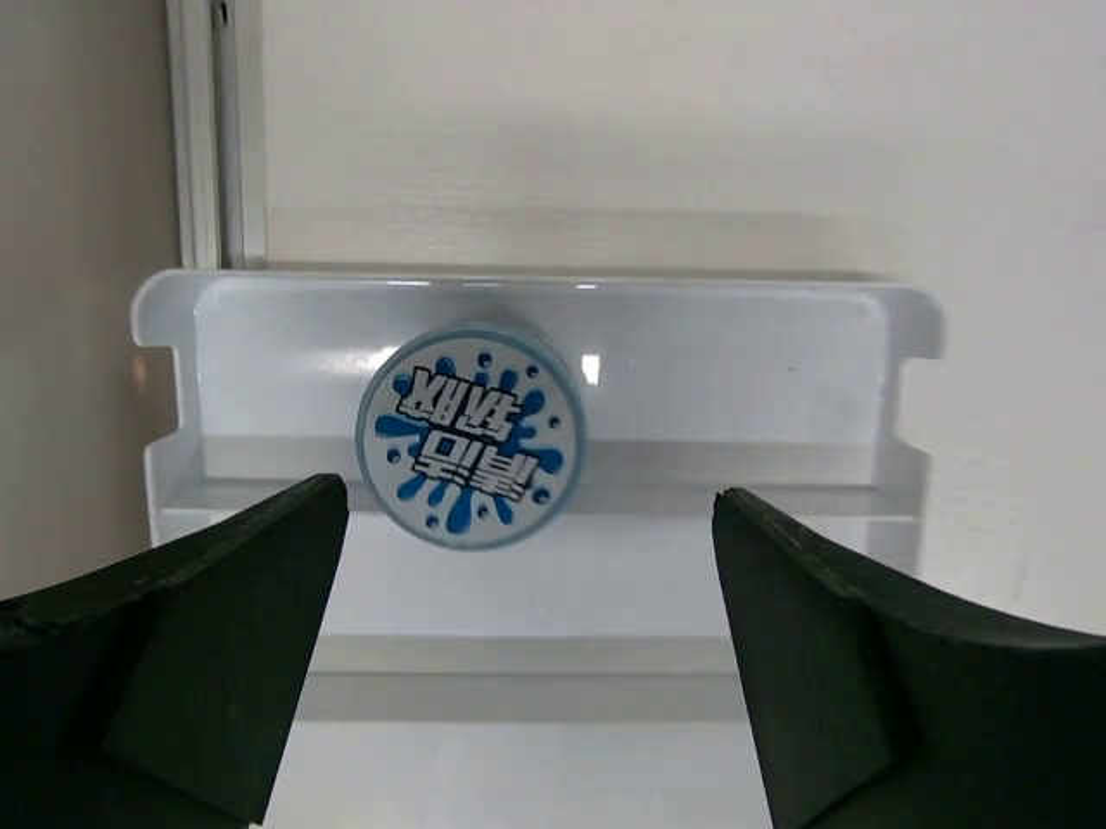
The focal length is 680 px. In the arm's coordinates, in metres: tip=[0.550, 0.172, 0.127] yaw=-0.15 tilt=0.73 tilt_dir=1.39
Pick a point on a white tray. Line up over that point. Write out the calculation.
White tray: pixel (757, 384)
Spot straight below the gripper: (528, 459)
Offset right in the picture ≈ 0.086 m
Offset up in the picture ≈ 0.015 m
Picture right, in the arm's axes = (cos(yaw), sin(yaw)) = (cos(-0.15), sin(-0.15)) = (0.989, -0.149)
Picture up, in the arm's axes = (-sin(yaw), cos(yaw)) = (0.149, 0.989)
Move = offset right × picture right + offset up × picture up = 0.086 × (0.989, -0.149) + 0.015 × (0.149, 0.989) = (0.087, 0.002) m
Goal = tip + move = (0.550, 0.172) + (0.087, 0.002) = (0.637, 0.174) m
Length of the move = √(0.087² + 0.002²) = 0.087 m
Lined up already (within 0.02 m)? 0.087 ≥ 0.02, so no
